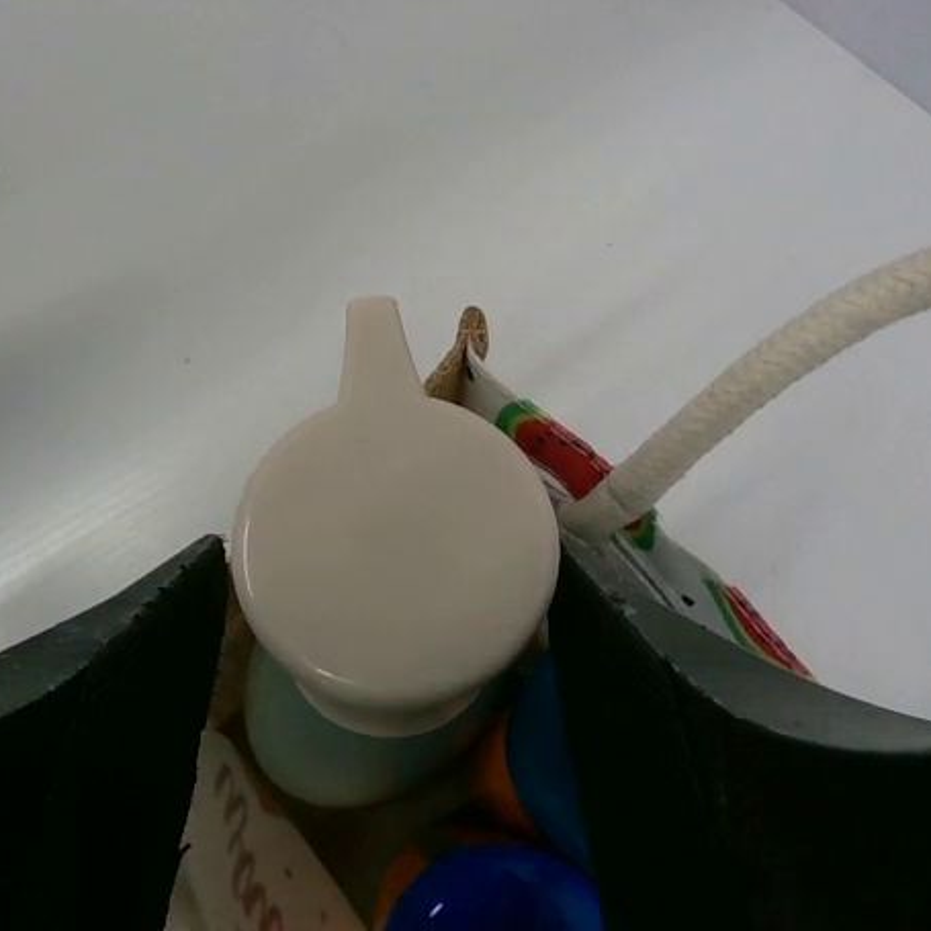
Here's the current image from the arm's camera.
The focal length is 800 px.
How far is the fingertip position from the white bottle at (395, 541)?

1.4 inches

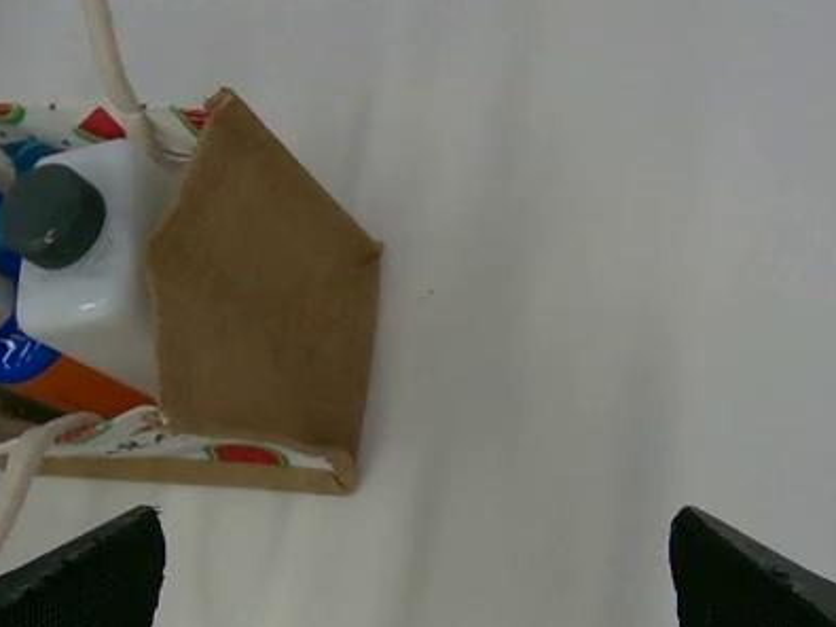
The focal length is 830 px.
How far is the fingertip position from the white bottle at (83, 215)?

7.8 inches

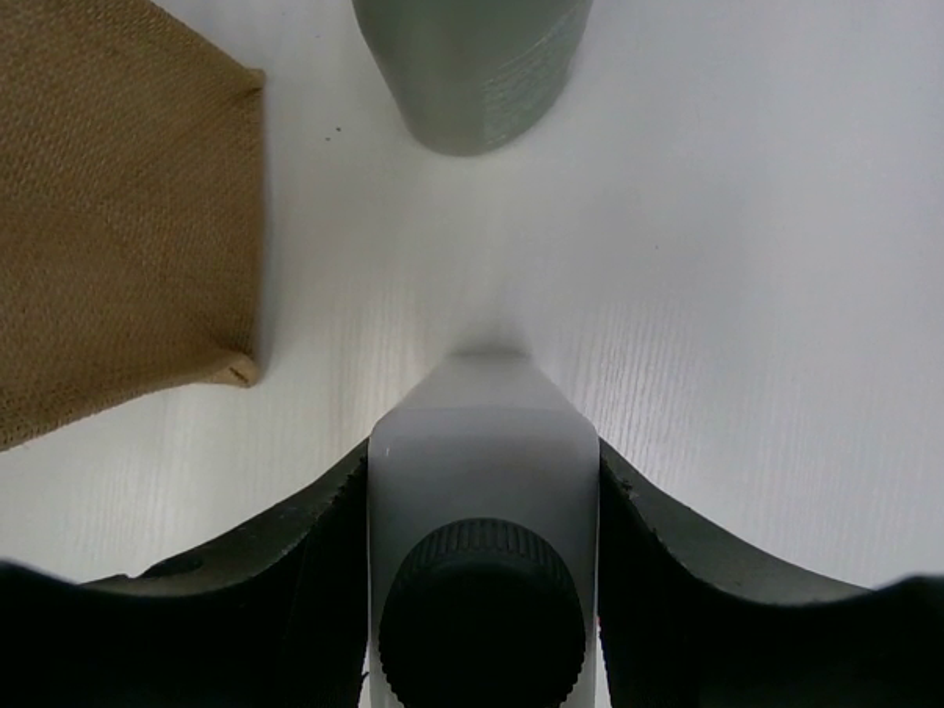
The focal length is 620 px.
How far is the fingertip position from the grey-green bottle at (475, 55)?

4.1 inches

